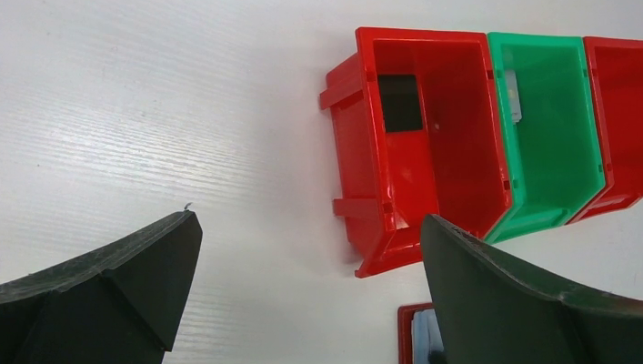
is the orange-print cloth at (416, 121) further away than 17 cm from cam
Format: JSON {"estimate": null}
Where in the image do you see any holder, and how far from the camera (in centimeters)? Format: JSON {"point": [407, 337], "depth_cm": 35}
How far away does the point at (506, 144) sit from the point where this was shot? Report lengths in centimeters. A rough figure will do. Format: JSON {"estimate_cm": 31}
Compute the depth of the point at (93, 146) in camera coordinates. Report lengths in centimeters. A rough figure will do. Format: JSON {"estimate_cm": 26}
